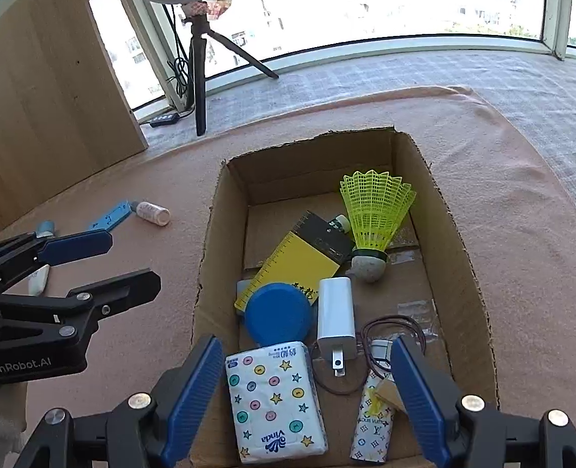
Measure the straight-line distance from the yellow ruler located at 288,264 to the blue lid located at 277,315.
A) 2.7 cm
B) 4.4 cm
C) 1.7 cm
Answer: B) 4.4 cm
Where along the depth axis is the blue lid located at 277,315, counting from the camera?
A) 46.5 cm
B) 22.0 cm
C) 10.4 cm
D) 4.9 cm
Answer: B) 22.0 cm
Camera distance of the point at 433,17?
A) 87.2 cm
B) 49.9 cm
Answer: B) 49.9 cm
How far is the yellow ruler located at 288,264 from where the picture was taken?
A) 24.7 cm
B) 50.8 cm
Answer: A) 24.7 cm
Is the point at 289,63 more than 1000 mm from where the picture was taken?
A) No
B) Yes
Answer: A) No
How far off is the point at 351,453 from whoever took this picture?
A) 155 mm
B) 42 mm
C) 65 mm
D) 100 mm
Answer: A) 155 mm
